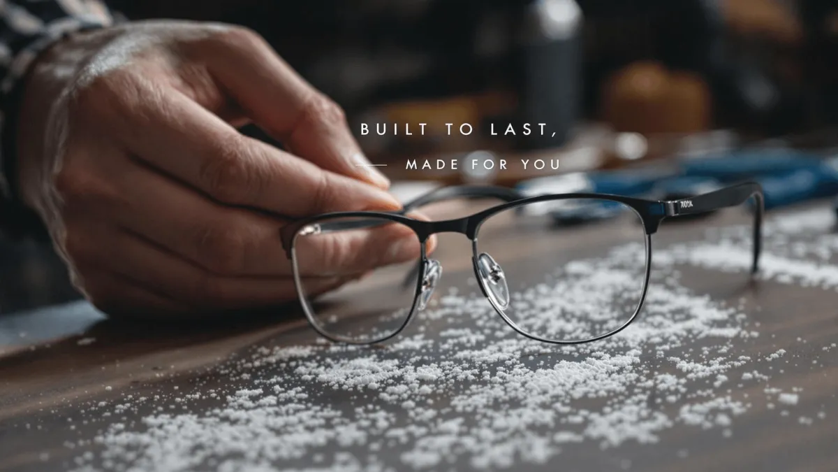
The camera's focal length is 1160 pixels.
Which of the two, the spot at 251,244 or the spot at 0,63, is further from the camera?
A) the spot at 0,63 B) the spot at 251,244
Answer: A
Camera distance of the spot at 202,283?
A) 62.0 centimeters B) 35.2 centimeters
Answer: B
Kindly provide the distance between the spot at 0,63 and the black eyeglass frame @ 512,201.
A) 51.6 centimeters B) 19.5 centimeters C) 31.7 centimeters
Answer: B
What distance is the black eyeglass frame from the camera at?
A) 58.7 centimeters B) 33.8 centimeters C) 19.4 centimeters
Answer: B
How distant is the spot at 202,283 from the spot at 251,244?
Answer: 1.9 centimeters
